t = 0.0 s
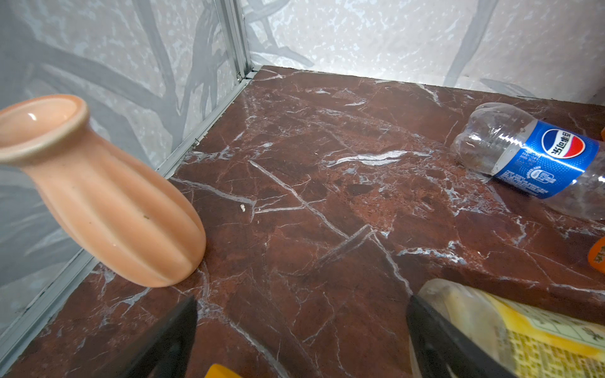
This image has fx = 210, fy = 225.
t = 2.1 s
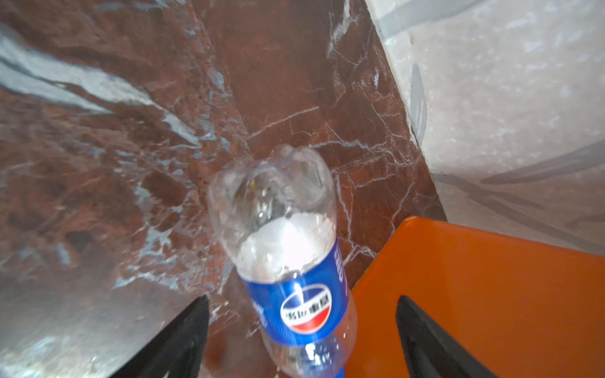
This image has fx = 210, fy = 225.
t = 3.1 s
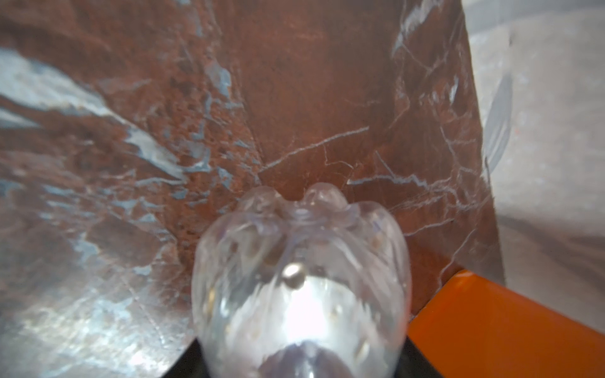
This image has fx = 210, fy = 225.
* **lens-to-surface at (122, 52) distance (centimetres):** 6.2
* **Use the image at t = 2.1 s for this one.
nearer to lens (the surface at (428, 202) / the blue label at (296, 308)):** blue label at (296, 308)
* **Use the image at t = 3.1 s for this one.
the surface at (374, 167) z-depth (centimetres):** 11.8
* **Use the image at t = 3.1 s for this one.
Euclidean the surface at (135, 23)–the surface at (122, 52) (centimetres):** 0.9
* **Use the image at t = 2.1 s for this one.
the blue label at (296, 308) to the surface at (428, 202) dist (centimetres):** 24.8
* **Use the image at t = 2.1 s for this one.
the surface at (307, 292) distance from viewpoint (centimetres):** 10.3
